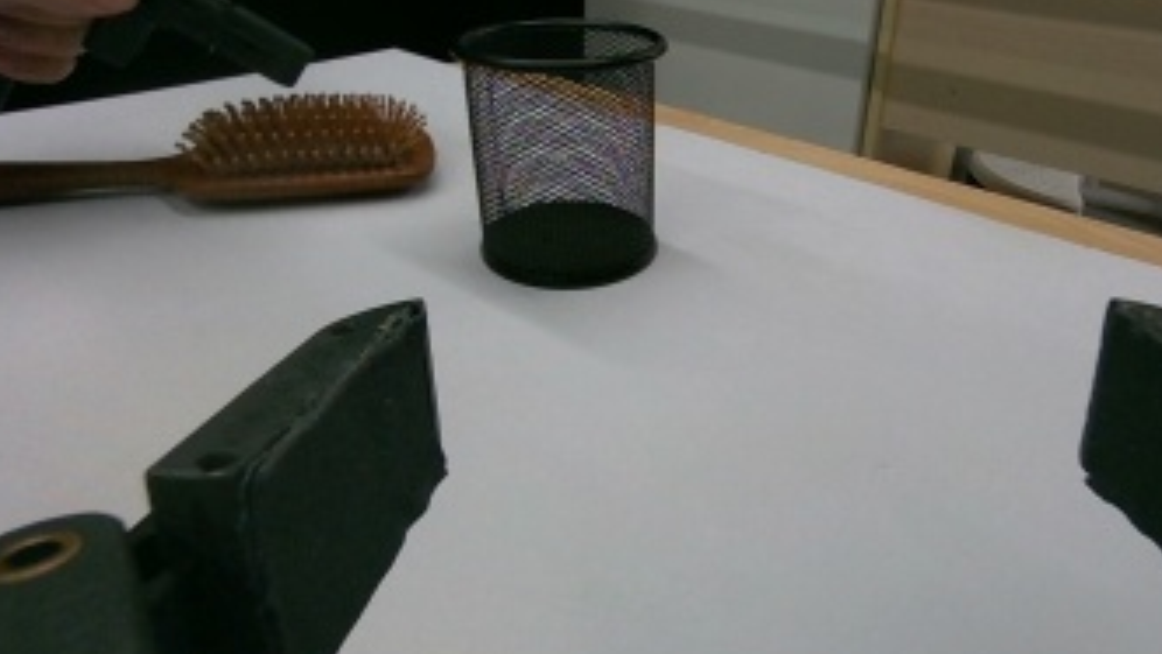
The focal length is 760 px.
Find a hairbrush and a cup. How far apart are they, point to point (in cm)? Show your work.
Hairbrush: pixel (292, 145), depth ~ 40.7 cm
Cup: pixel (558, 71), depth ~ 28.6 cm
Gap across the image ~ 16.5 cm
Depth gap = 40.7 - 28.6 = 12.1 cm
Total distance = sqrt(gap across the image**2 + depth gap**2) = sqrt(16.5**2 + 12.1**2) = 20.5 cm
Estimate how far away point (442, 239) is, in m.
0.369
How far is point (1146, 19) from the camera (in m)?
1.192
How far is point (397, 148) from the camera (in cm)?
41.4
